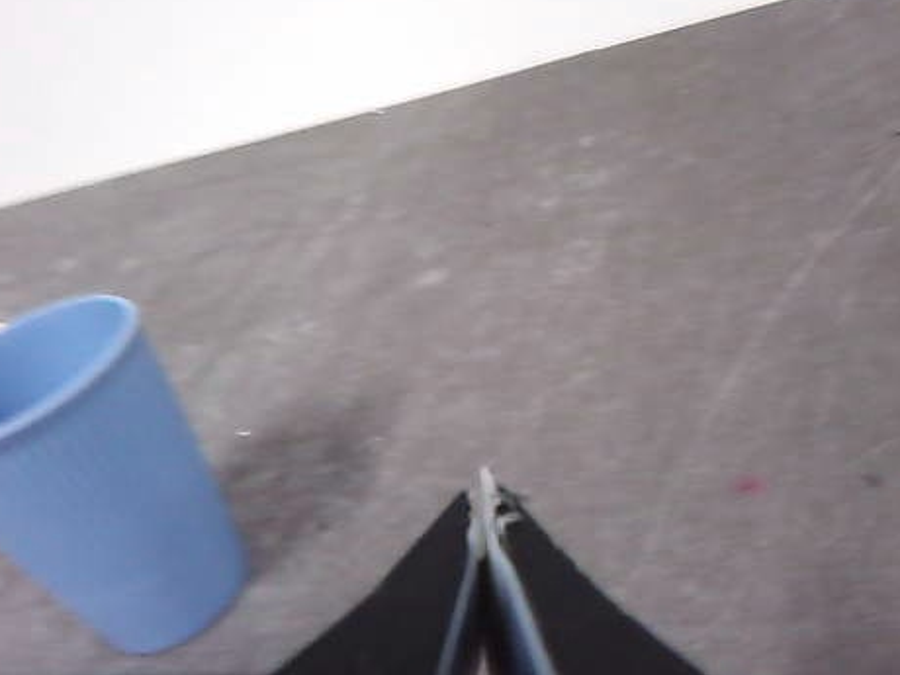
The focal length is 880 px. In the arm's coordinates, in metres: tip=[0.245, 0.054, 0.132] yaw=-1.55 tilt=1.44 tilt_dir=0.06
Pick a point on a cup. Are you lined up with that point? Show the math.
Cup: at (49, 433)
Going straight down, the gripper lands: below the picture
Error right in the picture ≈ -0.133 m
Error up in the picture ≈ 0.102 m
Picture right, in the arm's axes = (cos(yaw), sin(yaw)) = (cos(-1.55), sin(-1.55)) = (0.021, -1.000)
Picture up, in the arm's axes = (-sin(yaw), cos(yaw)) = (1.000, 0.021)
Move = error right · picture right + error up · picture up = -0.133 · (0.021, -1.000) + 0.102 · (1.000, 0.021) = (0.099, 0.135) m
Goal = tip + move = (0.245, 0.054) + (0.099, 0.135) = (0.344, 0.189) m
Length of the move = √(0.099² + 0.135²) = 0.167 m
Lined up (within 0.02 m)? 0.167 ≥ 0.02, so no
